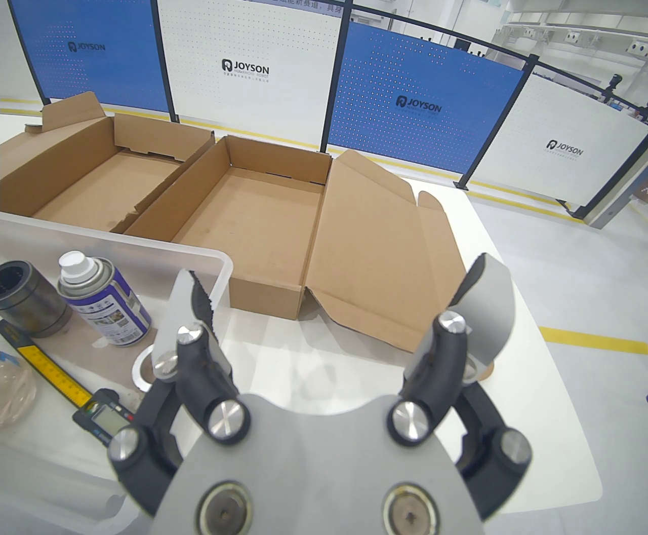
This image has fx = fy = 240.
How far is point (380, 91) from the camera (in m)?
1.977
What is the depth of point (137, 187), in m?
0.411
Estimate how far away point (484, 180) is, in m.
2.382
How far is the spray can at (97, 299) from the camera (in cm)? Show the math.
Real size ≈ 4.3 cm
Edge pixels: (80, 314), (123, 278)
Size in pixels = √((123 - 80)² + (314 - 278)²) = 56 px
Depth = focal length · real size / size in pixels = 240 · 4.3 / 56 = 18.4 cm
